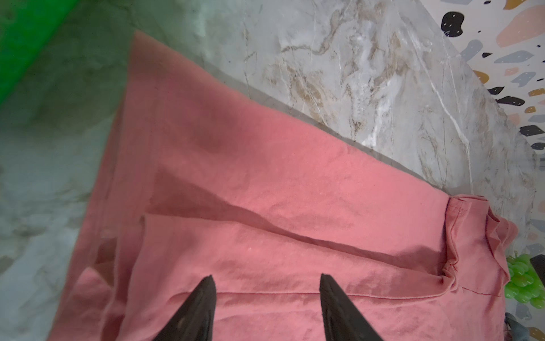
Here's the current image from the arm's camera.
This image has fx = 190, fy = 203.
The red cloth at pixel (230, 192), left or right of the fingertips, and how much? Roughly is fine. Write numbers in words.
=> Three centimetres left
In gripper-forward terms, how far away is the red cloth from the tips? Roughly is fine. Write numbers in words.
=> Seven centimetres
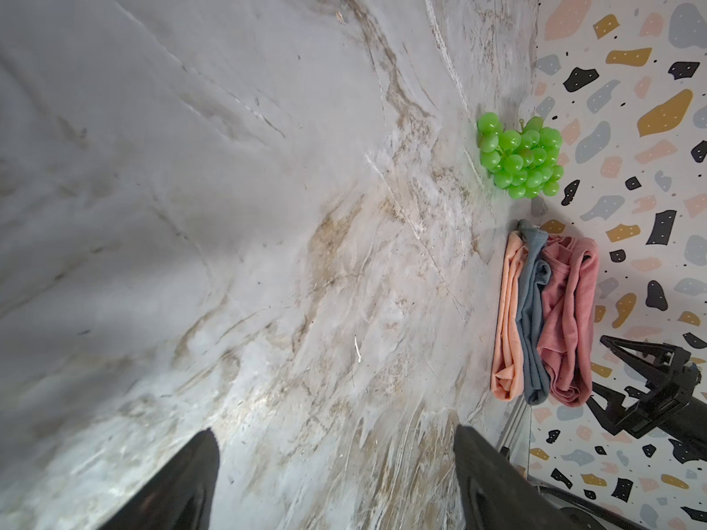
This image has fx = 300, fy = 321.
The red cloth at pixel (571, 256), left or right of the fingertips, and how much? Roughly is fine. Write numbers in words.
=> Thirty-one centimetres right
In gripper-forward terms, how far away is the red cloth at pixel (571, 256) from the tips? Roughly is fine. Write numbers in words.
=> Thirty centimetres
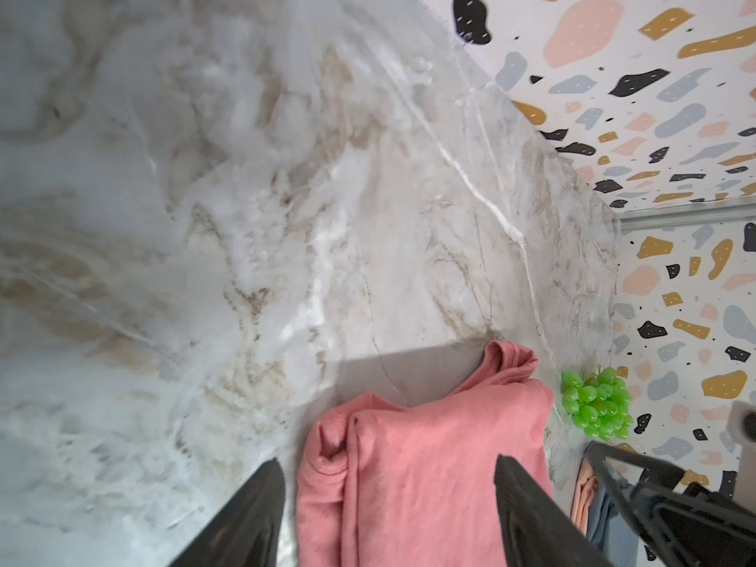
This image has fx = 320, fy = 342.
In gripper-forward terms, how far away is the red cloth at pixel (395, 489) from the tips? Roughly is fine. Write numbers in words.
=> Five centimetres
